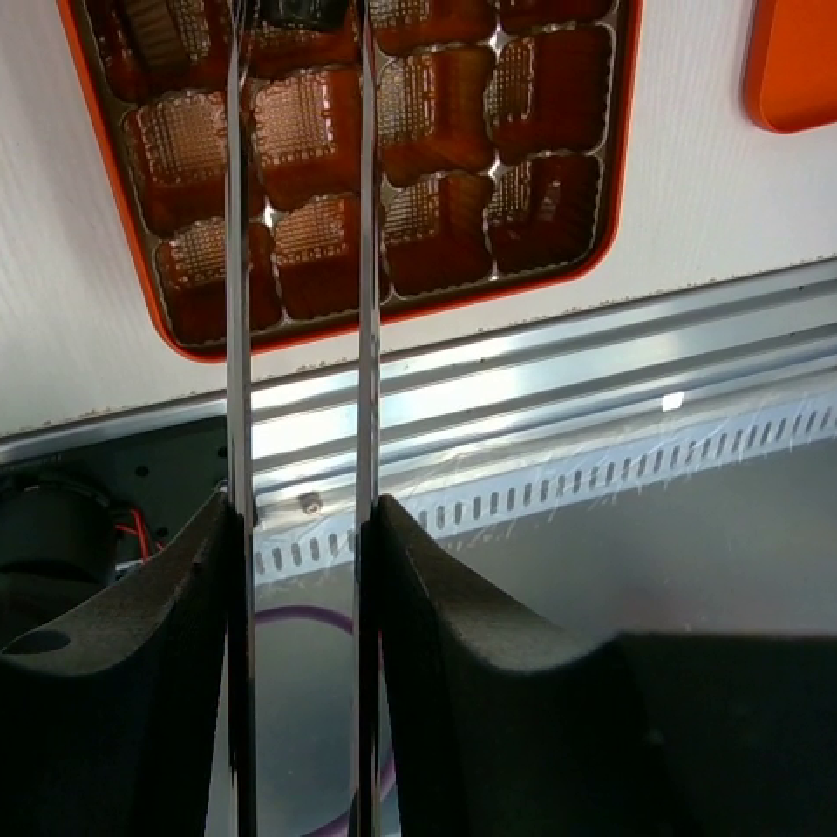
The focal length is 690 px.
Only counting the approach direction, the orange lid is forward of the fingertip plane by 23.9 cm.
In this image, the orange lid sits on the gripper's right.
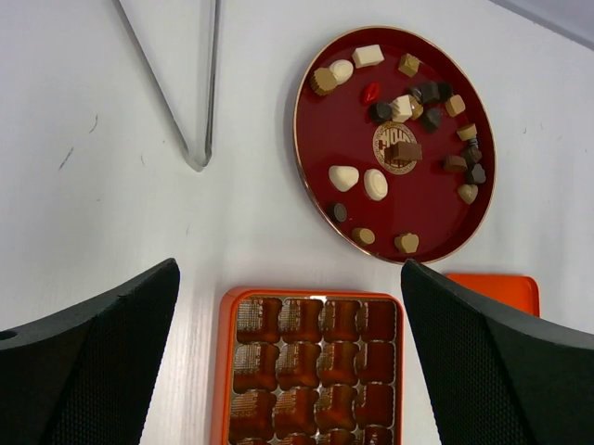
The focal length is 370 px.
Only counting the approach direction, the chocolate at (380, 111) is forward of the fingertip plane by 31.2 cm.
In this image, the round red plate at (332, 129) sits on the gripper's right.
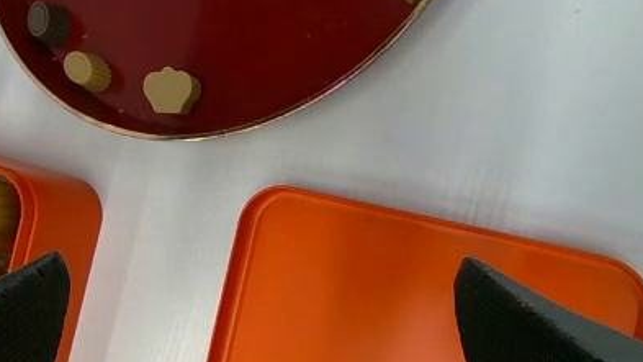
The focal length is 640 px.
Only counting the approach direction, the red tray at (274, 7) is forward of the fingertip plane by 20.1 cm.
